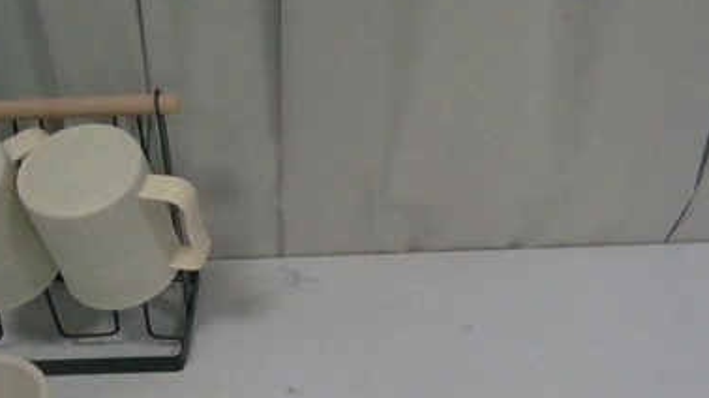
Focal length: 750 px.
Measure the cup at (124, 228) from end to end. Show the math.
Physical size ≈ 11.6 cm
Endpoints: (71, 128), (159, 292)
Size in the image = sqrt((159 - 71)^2 + (292 - 128)^2) = 186 px
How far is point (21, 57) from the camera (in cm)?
53.4
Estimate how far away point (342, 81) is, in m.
0.540
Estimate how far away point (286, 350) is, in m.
0.536
